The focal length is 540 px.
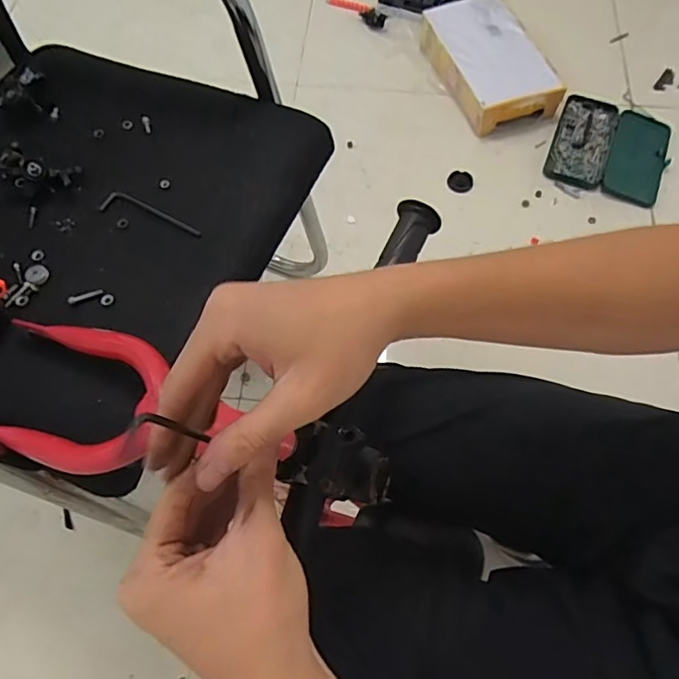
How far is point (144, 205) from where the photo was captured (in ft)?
1.942

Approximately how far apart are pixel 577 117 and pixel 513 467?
107.2 cm

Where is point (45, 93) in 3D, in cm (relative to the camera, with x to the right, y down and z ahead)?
(-35.7, -29.9, 65.7)

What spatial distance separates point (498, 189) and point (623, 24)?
1.081 meters

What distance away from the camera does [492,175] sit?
116.0cm

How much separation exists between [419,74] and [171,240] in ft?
3.279

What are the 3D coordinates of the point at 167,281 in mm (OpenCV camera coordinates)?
(-175, -59, 552)

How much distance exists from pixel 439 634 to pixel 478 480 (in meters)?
0.123

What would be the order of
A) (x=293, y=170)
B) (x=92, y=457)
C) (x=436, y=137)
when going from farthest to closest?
(x=436, y=137)
(x=293, y=170)
(x=92, y=457)

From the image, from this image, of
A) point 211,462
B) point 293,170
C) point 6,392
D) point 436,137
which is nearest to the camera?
point 211,462

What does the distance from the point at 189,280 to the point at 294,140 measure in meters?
0.215

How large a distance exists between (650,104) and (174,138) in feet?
3.747

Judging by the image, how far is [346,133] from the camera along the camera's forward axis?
119.8cm

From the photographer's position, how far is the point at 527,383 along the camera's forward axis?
467mm

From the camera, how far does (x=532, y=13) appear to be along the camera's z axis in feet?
5.547

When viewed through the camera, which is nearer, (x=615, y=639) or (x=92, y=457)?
(x=615, y=639)

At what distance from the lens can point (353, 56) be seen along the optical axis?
1312 millimetres

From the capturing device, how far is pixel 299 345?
0.249 metres

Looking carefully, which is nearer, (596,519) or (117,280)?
(596,519)

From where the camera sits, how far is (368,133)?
120.2 centimetres

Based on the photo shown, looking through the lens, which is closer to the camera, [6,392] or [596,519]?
[596,519]

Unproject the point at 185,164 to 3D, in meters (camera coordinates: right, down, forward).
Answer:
(-0.173, -0.197, 0.609)

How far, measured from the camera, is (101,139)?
63.6cm
